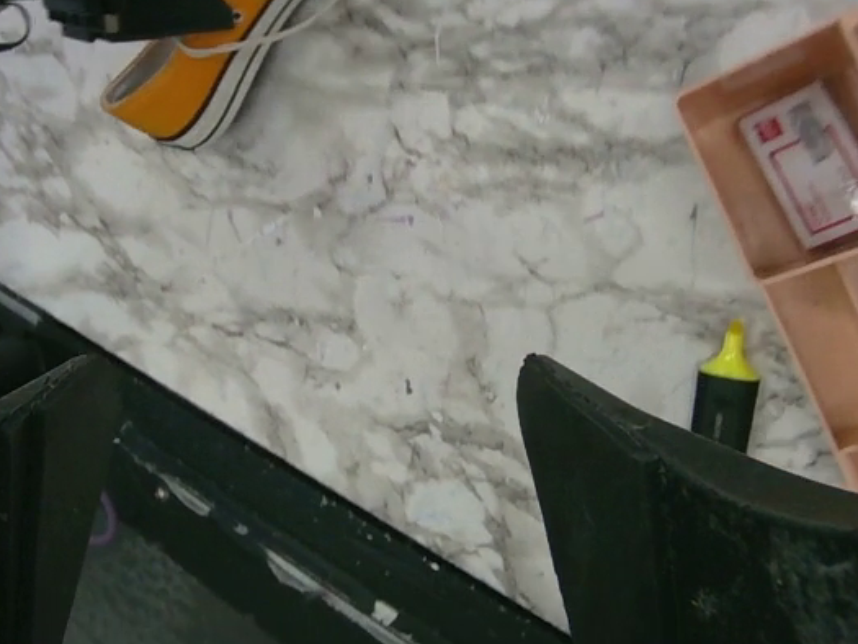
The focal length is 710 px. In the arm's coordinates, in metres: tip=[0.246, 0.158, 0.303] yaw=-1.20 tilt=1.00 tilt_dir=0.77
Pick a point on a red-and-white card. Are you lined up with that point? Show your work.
Red-and-white card: at (814, 162)
Where the gripper would land if lowered straight down: (601, 316)
Error right in the picture: about 0.100 m
Error up in the picture: about 0.073 m
Picture right, in the arm's axes = (cos(yaw), sin(yaw)) = (cos(-1.20), sin(-1.20)) = (0.362, -0.932)
Picture up, in the arm's axes = (-sin(yaw), cos(yaw)) = (0.932, 0.362)
Move = error right * picture right + error up * picture up = 0.100 * (0.362, -0.932) + 0.073 * (0.932, 0.362) = (0.104, -0.067) m
Goal = tip + move = (0.246, 0.158) + (0.104, -0.067) = (0.350, 0.091) m
Distance to move = sqrt(0.104^2 + (-0.067)^2) = 0.124 m
Lined up (within 0.02 m)? 0.124 >= 0.02, so no
